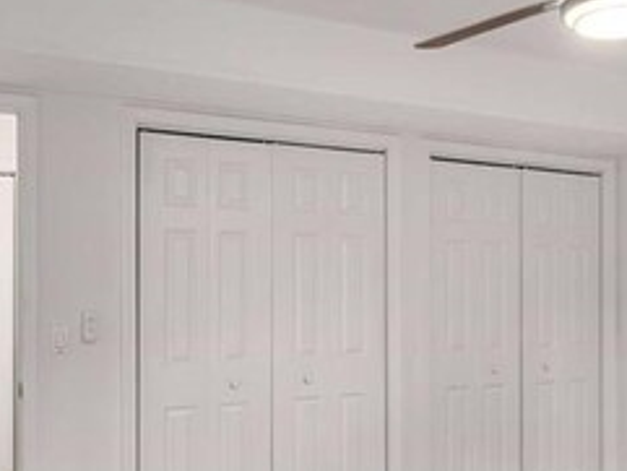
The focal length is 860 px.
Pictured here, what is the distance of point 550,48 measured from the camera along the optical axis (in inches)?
148

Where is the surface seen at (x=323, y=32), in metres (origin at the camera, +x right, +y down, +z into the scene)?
(0.06, -0.79, 3.51)

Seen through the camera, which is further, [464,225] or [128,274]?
[464,225]

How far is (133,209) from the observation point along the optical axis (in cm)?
371

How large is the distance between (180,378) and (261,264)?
619 mm

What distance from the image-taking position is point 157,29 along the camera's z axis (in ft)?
10.6

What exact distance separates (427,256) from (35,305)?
182cm

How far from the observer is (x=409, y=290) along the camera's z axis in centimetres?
422

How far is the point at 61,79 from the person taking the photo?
3354mm

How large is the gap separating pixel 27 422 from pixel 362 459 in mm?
1522

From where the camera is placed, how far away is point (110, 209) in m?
3.63

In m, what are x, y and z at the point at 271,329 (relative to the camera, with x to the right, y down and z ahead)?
(-0.18, 0.43, 3.97)

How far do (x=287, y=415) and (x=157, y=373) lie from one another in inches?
25.0

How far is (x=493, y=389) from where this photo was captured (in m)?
4.48

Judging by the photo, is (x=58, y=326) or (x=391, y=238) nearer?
(x=58, y=326)

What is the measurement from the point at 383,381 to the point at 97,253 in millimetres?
1475

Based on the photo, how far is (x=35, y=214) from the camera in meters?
3.51

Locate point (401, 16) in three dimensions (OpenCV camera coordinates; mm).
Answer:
(357, -846, 3424)

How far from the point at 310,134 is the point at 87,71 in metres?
1.14

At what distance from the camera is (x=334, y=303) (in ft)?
13.5
